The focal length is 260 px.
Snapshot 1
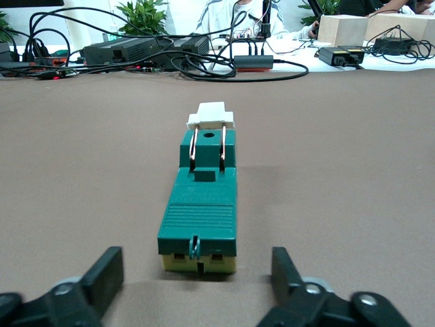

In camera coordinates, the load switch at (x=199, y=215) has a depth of 155 mm.
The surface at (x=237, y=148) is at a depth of 290 mm.
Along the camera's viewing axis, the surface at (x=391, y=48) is 746 mm out.
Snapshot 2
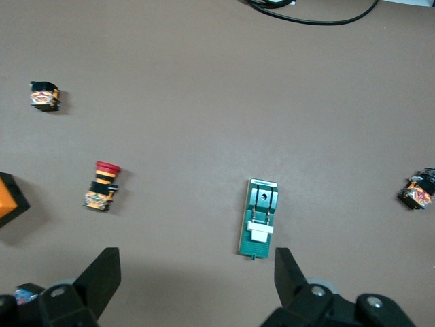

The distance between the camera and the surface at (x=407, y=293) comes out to 420 mm.
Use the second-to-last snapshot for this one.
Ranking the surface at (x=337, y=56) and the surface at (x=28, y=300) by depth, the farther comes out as the surface at (x=337, y=56).
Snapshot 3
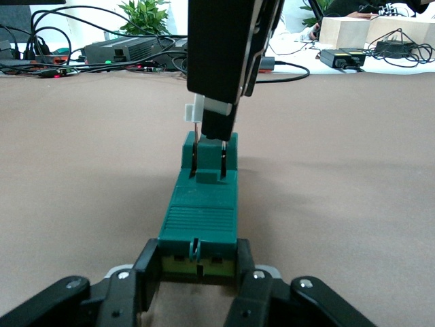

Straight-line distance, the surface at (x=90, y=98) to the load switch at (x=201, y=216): 405 mm.
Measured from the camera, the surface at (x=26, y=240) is 183 mm away.
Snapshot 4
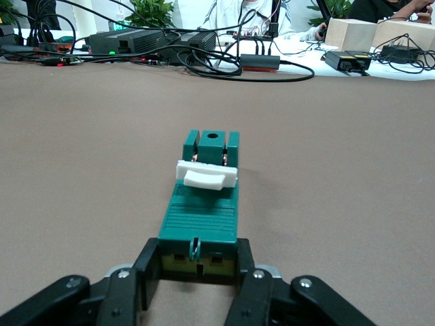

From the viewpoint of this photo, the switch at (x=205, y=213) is 158 mm away.
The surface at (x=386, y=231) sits 191 mm from the camera.
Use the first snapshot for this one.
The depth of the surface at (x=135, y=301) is 143 mm.
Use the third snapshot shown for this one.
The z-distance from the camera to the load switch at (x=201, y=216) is 157 mm.
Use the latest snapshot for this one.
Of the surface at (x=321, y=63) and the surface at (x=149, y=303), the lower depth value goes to the surface at (x=149, y=303).
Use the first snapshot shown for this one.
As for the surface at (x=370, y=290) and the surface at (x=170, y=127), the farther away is the surface at (x=170, y=127).
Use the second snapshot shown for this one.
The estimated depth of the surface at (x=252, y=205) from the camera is 400 mm.
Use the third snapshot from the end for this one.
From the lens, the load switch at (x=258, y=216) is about 408 mm away.
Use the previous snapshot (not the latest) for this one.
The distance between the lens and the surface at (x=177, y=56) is 626 mm.
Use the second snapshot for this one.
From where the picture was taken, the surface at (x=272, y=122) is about 470 mm away.
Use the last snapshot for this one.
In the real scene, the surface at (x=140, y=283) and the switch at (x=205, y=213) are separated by 52 mm, point to point.
